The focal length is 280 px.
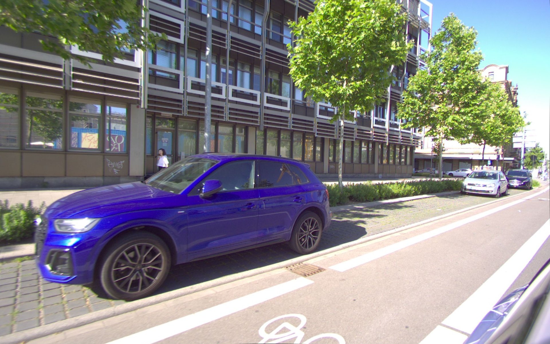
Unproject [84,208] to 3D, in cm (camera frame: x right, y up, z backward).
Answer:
(-202, -41, -308)

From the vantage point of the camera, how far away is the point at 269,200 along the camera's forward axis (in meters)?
4.37

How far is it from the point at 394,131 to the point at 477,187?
41.8 feet

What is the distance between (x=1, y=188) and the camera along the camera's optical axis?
9723mm

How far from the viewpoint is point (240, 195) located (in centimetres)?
404

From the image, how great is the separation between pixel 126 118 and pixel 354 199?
32.7ft

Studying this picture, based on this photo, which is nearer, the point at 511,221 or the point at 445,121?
the point at 511,221

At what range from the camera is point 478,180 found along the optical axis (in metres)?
15.8

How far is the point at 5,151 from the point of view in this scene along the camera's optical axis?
31.9 ft

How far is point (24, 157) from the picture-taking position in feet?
33.0

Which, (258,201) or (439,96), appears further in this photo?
(439,96)

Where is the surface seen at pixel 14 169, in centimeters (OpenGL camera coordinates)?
(-895, -2, -991)

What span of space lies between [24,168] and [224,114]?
9.29m

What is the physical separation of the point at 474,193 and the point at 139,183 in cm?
1851

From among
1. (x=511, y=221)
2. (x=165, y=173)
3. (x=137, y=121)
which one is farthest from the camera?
(x=137, y=121)

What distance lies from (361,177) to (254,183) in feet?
78.6

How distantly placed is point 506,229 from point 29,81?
47.5 ft

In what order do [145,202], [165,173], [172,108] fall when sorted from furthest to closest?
[172,108] > [165,173] > [145,202]

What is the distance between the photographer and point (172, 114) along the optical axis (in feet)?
51.2

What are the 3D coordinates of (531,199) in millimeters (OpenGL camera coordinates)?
(13323, -1518, -14553)

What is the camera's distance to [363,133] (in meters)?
24.6

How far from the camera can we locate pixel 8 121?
990cm
